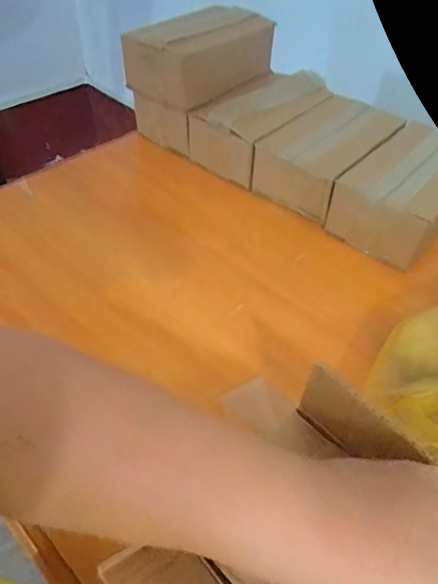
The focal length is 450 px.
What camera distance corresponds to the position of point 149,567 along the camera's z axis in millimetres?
224

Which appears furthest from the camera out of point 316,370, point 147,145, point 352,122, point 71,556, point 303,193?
point 147,145

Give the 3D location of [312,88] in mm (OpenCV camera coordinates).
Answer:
(142, -309, 675)

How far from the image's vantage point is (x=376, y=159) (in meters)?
0.563

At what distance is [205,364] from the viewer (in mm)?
431

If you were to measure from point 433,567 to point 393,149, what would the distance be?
524 mm

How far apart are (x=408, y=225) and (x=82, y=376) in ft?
1.294

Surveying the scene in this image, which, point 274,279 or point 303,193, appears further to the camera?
point 303,193

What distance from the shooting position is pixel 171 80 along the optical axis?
0.645 m

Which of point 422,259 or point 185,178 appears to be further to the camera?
point 185,178

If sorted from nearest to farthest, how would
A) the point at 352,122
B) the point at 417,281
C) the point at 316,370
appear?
the point at 316,370
the point at 417,281
the point at 352,122

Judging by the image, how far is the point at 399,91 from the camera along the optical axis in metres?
1.128

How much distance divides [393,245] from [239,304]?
0.190m

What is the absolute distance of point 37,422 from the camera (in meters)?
0.211

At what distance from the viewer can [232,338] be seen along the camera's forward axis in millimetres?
448

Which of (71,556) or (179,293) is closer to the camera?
(71,556)

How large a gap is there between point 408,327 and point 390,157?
0.894ft

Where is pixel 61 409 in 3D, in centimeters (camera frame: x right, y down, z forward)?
(-7.5, 5.6, 21.4)

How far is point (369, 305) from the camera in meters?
0.488

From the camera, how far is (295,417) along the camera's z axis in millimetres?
310

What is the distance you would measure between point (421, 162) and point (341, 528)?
0.487m

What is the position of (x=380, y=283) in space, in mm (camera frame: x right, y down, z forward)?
(184, -9, 508)

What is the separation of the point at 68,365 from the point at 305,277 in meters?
0.336
